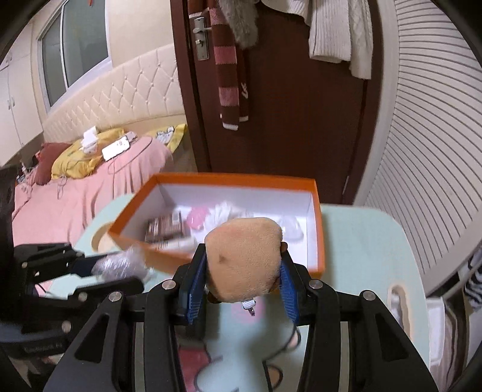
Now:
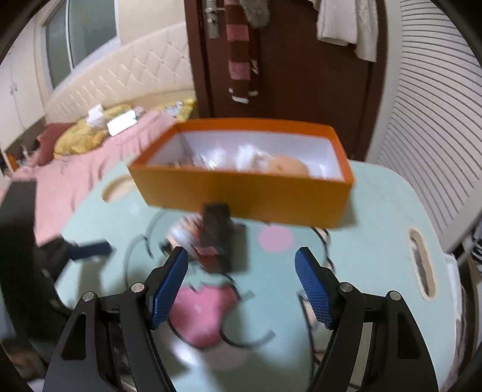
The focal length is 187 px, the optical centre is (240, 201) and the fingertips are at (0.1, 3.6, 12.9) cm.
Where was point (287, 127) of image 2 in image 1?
[266, 183]
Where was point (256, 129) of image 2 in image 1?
[234, 185]
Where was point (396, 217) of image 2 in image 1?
[379, 273]
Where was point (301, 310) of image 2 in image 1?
[264, 373]
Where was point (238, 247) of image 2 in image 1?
[213, 317]
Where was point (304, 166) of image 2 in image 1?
[279, 232]
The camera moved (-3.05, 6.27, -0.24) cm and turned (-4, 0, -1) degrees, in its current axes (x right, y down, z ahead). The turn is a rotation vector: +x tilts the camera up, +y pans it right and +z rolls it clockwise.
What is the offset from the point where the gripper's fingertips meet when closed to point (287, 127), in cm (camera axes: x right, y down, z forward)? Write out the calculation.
In image 1: (266, 183)
Lens distortion: too large to triangulate
Estimated depth ≈ 23.5 cm
Right of the camera ≈ 6.5 cm
Down from the camera ≈ -10.1 cm
Offset = (right, down, depth) − fingertips = (6.5, -10.1, 23.5) − (0.1, 3.6, 12.9) = (6.4, -13.7, 10.6) cm
Between the fingers? no
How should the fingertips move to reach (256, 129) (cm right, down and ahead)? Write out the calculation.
In image 1: (234, 185)
Lens distortion: too large to triangulate
Estimated depth ≈ 24.8 cm
Right of the camera ≈ 2.3 cm
Down from the camera ≈ -10.2 cm
Offset = (right, down, depth) − fingertips = (2.3, -10.2, 24.8) − (0.1, 3.6, 12.9) = (2.2, -13.8, 11.9) cm
Between the fingers? no
